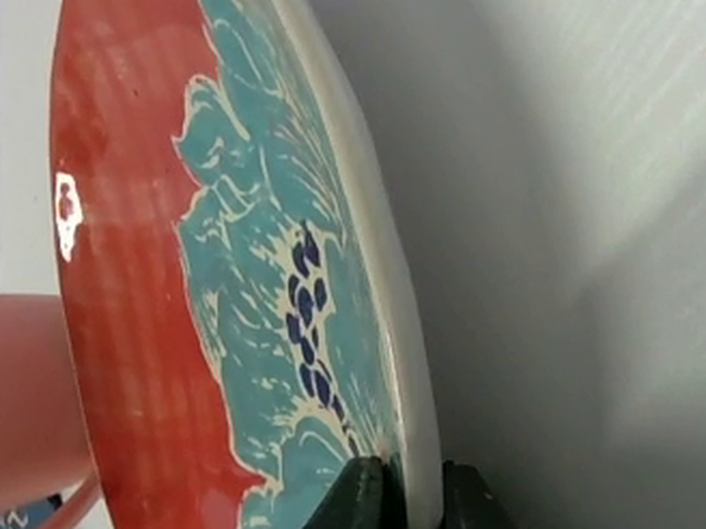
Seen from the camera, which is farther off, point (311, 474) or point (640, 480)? point (311, 474)
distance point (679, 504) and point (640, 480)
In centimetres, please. approximately 0.7 cm
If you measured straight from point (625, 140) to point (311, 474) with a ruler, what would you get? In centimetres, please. approximately 10.3 cm
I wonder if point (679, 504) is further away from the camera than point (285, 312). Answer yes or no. no
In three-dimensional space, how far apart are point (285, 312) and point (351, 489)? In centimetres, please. approximately 6.1 cm
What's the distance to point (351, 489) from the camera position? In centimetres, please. approximately 12.2 cm
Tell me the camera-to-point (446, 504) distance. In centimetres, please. approximately 12.1 cm
